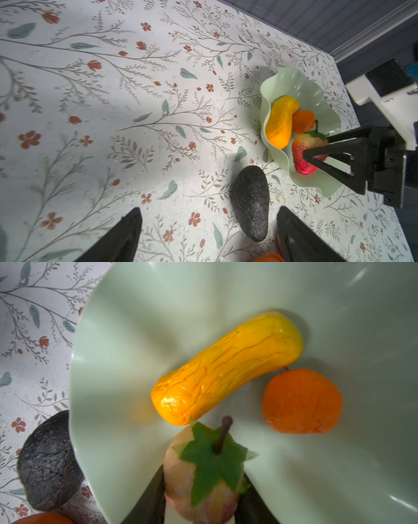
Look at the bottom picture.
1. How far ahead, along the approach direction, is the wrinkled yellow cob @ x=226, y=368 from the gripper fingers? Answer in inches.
1.3 inches
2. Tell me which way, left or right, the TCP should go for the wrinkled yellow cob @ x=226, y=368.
right
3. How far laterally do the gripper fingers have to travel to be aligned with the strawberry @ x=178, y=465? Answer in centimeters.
1.0 centimeters to the left
